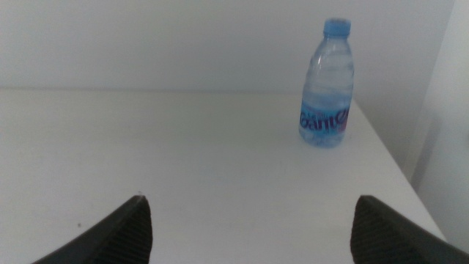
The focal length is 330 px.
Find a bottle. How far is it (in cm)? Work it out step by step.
Location: (327, 88)
Edge pixels: (316, 146), (342, 19)
Span in pixels = √((342 − 316)² + (146 − 19)²) = 130 px
Physical span ≈ 16.9 cm
Depth = focal length × physical span / span in pixels = 330 × 16.9 / 130 = 42.9 cm
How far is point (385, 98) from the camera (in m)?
0.643
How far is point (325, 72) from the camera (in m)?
0.426
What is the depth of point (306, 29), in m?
0.581
